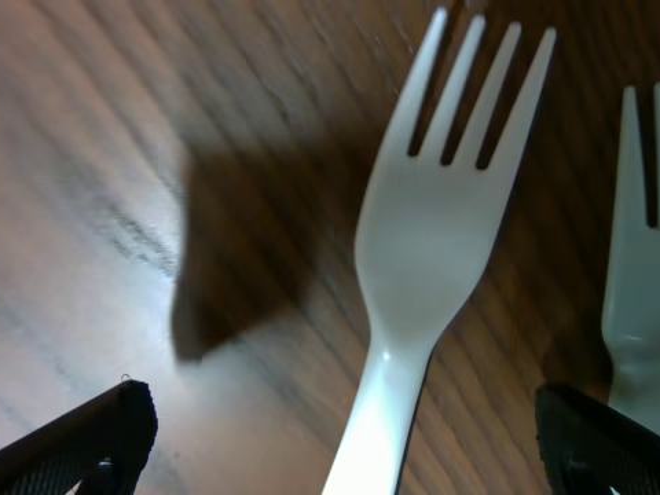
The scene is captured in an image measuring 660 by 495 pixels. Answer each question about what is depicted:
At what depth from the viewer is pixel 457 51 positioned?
76mm

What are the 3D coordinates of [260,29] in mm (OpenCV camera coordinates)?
(-12, -38, 77)

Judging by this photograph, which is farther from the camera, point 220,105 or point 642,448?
point 220,105

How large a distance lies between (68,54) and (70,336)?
2.47 inches

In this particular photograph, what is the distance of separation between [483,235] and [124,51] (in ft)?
0.246

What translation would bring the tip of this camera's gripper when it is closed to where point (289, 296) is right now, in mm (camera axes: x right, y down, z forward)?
(-9, -23, 2)

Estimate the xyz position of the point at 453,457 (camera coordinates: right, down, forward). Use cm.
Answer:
(3.1, 5.3, 11.2)

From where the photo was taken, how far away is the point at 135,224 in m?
0.093

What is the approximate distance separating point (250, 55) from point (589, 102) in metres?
0.060

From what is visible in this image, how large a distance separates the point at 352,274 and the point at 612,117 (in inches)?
2.20

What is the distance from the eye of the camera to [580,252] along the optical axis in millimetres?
88

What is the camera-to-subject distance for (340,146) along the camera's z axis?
8.4 cm

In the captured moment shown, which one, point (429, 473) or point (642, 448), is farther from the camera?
point (429, 473)

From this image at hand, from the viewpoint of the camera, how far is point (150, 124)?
0.085 meters

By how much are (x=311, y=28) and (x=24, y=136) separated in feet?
0.197

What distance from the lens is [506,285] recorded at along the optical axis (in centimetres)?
9.2

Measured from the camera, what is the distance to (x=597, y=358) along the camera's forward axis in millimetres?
97

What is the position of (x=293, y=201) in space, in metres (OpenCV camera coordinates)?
(-0.007, -0.009, 0.088)

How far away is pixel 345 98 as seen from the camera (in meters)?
0.080

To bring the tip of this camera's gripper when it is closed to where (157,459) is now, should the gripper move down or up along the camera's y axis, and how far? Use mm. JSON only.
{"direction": "down", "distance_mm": 23}

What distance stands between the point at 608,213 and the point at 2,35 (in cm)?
11.7

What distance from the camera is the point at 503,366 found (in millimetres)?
100

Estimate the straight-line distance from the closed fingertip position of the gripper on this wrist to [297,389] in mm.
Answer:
14

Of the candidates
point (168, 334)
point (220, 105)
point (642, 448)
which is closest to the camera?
point (642, 448)

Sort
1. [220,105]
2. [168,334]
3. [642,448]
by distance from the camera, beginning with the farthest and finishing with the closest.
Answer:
[168,334]
[220,105]
[642,448]

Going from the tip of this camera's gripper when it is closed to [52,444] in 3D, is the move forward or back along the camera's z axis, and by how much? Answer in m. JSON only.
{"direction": "back", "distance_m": 0.027}
